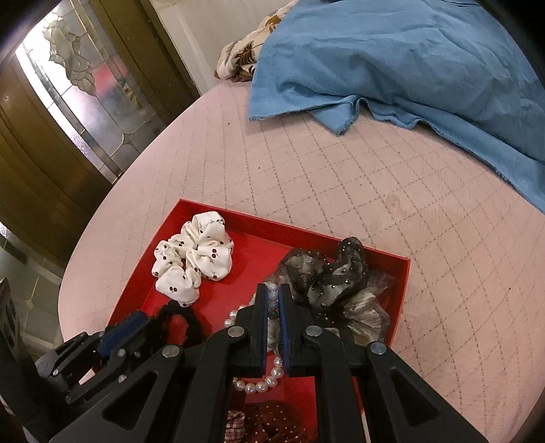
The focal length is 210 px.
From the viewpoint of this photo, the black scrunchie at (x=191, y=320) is one hundred seventy-one millimetres away.
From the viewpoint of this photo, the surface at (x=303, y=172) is two hundred forty-six millimetres away.
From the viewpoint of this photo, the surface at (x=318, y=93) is three hundred four millimetres away.
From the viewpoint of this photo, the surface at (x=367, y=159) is two hundred thirty-two millimetres away.
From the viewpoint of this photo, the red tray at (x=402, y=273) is one hundred thirty millimetres away.
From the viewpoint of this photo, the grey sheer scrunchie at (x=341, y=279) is one hundred sixteen millimetres away.
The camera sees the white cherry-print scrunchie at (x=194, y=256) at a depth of one hundred eighty-one millimetres.
